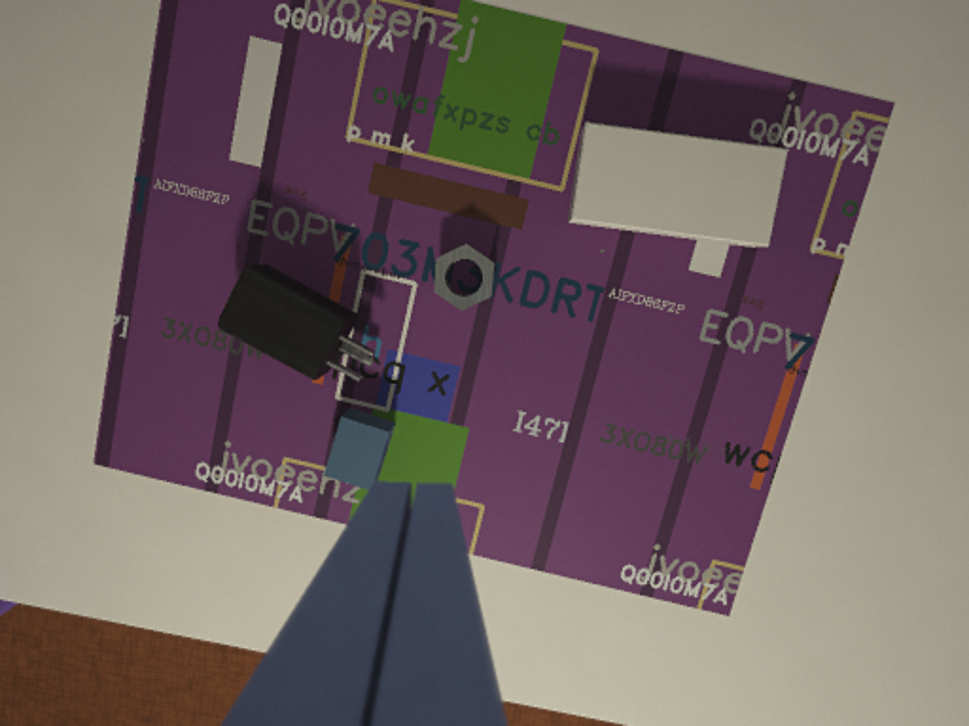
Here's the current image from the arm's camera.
**What's the remaining forward stroke to the block @ (358, 449)? Give it in meters. Answer in JSON.**
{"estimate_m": 0.171}

**Measured only along the gripper's pointing direction, how far away from the fingertips is pixel (182, 530)? Give it in meters. Answer in JSON.**
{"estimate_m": 0.174}

**I need to line up with the block @ (358, 449). How far sideways? Give it in meters. Answer in JSON. Positive means left.**
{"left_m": 0.050}

**what is distance of the box @ (676, 186) to the camera
Give it in meters. Answer in JSON.**
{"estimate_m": 0.278}

**I need the offset from my fingertips to pixel (958, 668) along my own left/right, up/down and forward/back axes. Give it in meters. Answer in JSON. Count left and down and forward as positive.**
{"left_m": -0.243, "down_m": 0.223, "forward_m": 0.146}

**Looking at the image, how far left or right of the fingertips is the box @ (676, 186)? Give it in meters. Answer in JSON. Count left as positive.**
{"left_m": -0.087}

